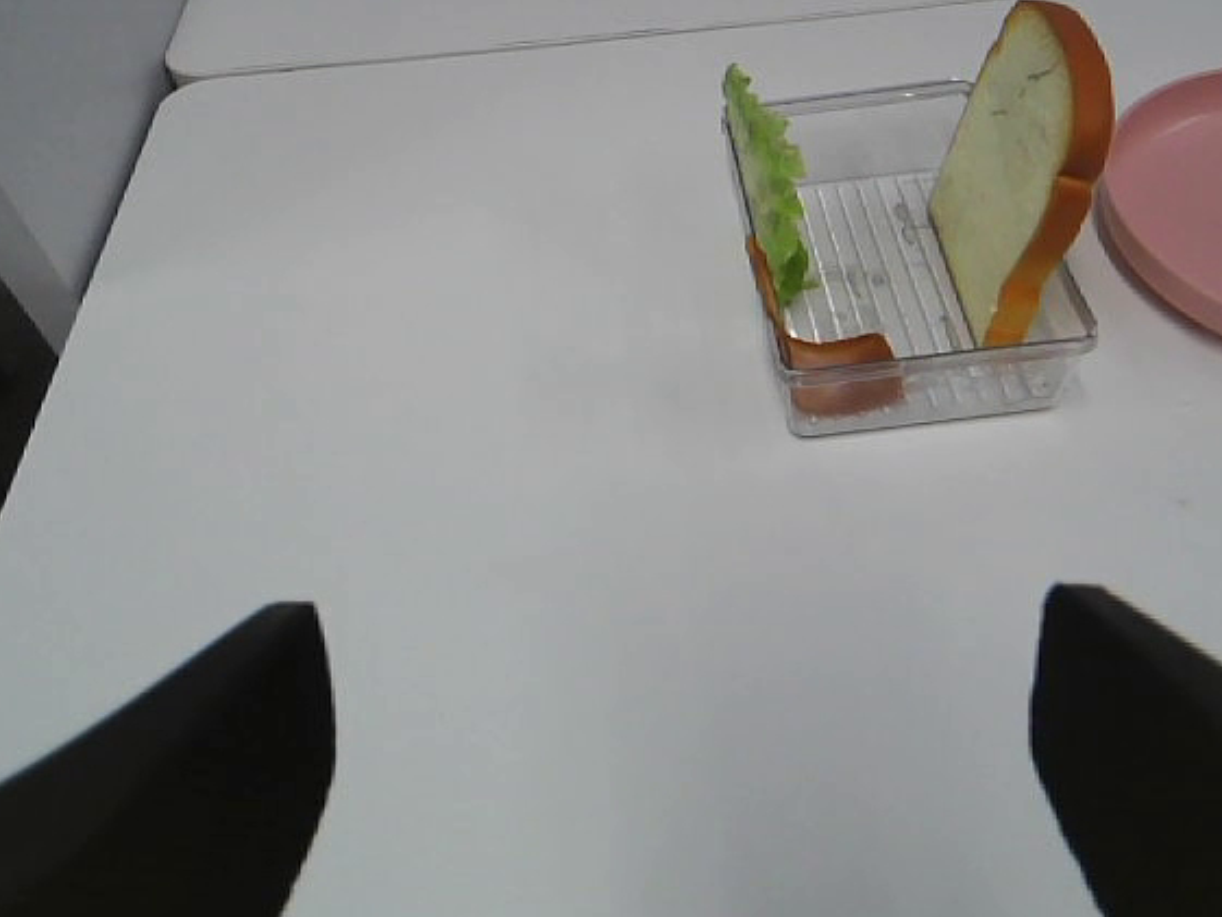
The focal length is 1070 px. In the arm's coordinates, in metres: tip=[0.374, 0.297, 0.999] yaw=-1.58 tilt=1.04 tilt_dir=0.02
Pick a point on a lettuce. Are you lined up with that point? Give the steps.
Lettuce: at (770, 160)
Going straight down, the gripper lands: below the image
Offset right in the image ≈ 0.038 m
Offset up in the image ≈ 0.327 m
Image right, in the arm's axes = (cos(yaw), sin(yaw)) = (cos(-1.58), sin(-1.58)) = (-0.009, -1.000)
Image up, in the arm's axes = (-sin(yaw), cos(yaw)) = (1.000, -0.009)
Move = offset right × image right + offset up × image up = 0.038 × (-0.009, -1.000) + 0.327 × (1.000, -0.009) = (0.327, -0.041) m
New position = tip + move = (0.374, 0.297) + (0.327, -0.041) = (0.701, 0.256) m
Distance to move = √(0.327² + (-0.041)²) = 0.330 m
Lined up (within 0.02 m)? 0.330 ≥ 0.02, so no
